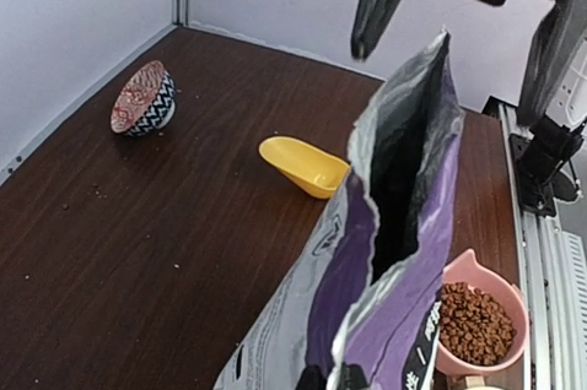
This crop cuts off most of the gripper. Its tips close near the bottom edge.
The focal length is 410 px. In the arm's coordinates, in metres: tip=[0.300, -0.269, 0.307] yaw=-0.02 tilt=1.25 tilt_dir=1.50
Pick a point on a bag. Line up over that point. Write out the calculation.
Bag: pixel (332, 369)
Going straight down, the gripper lands at: (332, 384)
Offset right in the image: about -0.003 m
Offset up in the image: about 0.000 m
Image right, in the arm's axes = (cos(yaw), sin(yaw)) = (cos(-0.02), sin(-0.02)) = (1.000, -0.020)
Image up, in the arm's axes = (-sin(yaw), cos(yaw)) = (0.020, 1.000)
Move = offset right * image right + offset up * image up = -0.003 * (1.000, -0.020) + 0.000 * (0.020, 1.000) = (-0.003, 0.000) m
Target = tip + move = (0.300, -0.269) + (-0.003, 0.000) = (0.297, -0.269) m
Length of the move = sqrt((-0.003)^2 + 0.000^2) = 0.003 m
Lined up before moving (within 0.02 m)? 0.003 < 0.02, so yes
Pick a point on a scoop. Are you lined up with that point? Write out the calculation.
Scoop: pixel (318, 171)
Going straight down, the gripper lands at: (332, 384)
Offset right in the image: about 0.021 m, after correcting for the viewing angle (in raw pixels, the point is left of the landing spot)
Offset up in the image: about 0.344 m
Image right, in the arm's axes = (cos(yaw), sin(yaw)) = (cos(-0.02), sin(-0.02)) = (1.000, -0.020)
Image up, in the arm's axes = (-sin(yaw), cos(yaw)) = (0.020, 1.000)
Move = offset right * image right + offset up * image up = 0.021 * (1.000, -0.020) + 0.344 * (0.020, 1.000) = (0.028, 0.344) m
Target = tip + move = (0.300, -0.269) + (0.028, 0.344) = (0.328, 0.075) m
Length of the move = sqrt(0.028^2 + 0.344^2) = 0.345 m
Lined up (within 0.02 m)? 0.345 >= 0.02, so no
